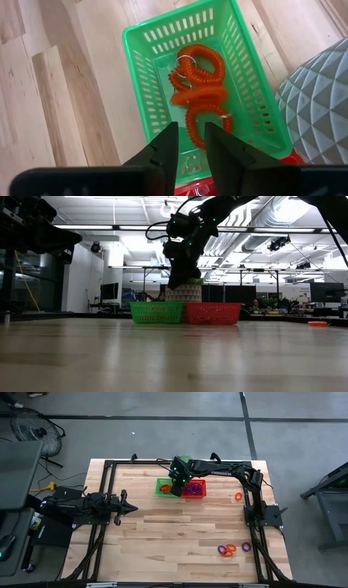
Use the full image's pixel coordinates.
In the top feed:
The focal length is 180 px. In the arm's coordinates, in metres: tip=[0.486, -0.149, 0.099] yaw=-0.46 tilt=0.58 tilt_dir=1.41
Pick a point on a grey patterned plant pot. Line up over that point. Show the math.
Grey patterned plant pot: pixel (318, 109)
Going straight down, the gripper lands at: (202, 130)
Error right in the image ≈ 0.077 m
Error up in the image ≈ 0.011 m
Image right, in the arm's axes = (cos(yaw), sin(yaw)) = (cos(-0.46), sin(-0.46)) = (0.896, -0.444)
Image up, in the arm's axes = (-sin(yaw), cos(yaw)) = (0.444, 0.896)
Move = error right × image right + error up × image up = 0.077 × (0.896, -0.444) + 0.011 × (0.444, 0.896) = (0.074, -0.024) m
Target = tip + move = (0.486, -0.149) + (0.074, -0.024) = (0.560, -0.173) m
Distance to move = √(0.074² + (-0.024)²) = 0.078 m
Lined up already (within 0.02 m)? 0.078 ≥ 0.02, so no
